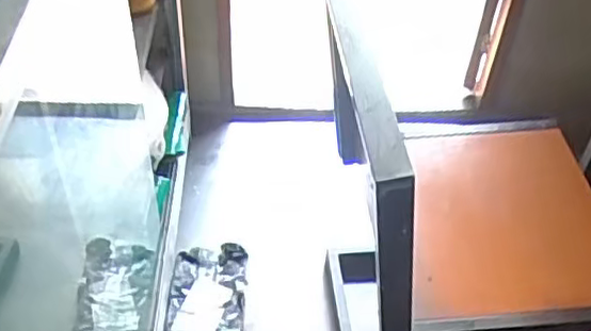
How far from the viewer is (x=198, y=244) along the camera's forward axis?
66.41 inches

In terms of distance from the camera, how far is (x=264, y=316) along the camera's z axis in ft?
5.33

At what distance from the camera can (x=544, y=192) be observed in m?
1.30

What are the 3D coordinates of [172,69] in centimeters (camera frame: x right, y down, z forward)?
(-29.6, -22.9, 165.3)

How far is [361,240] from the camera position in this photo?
1.75 m

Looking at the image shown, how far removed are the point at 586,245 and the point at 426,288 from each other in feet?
1.06

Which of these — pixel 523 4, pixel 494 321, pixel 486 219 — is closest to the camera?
pixel 494 321

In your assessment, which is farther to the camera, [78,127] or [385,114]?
[78,127]

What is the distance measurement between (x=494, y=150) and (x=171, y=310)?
2.482ft

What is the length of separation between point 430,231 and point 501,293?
180 mm

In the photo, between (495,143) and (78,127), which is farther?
(78,127)

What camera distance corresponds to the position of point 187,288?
5.117ft

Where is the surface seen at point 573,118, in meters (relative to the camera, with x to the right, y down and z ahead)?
(0.511, -0.085, 1.337)

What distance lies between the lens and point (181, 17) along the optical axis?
5.480 feet

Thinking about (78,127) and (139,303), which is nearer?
(139,303)

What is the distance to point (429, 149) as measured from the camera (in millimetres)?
1319

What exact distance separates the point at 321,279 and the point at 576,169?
2.103ft

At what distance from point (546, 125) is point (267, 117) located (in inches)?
30.21

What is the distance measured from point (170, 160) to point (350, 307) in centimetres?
54.4

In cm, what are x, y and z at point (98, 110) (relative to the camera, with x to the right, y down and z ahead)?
(-60.8, -17.1, 210.8)

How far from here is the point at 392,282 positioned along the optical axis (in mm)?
1012

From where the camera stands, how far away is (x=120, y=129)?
181.1cm

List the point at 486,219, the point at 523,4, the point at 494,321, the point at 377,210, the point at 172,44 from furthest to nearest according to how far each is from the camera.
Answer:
the point at 172,44
the point at 523,4
the point at 486,219
the point at 494,321
the point at 377,210
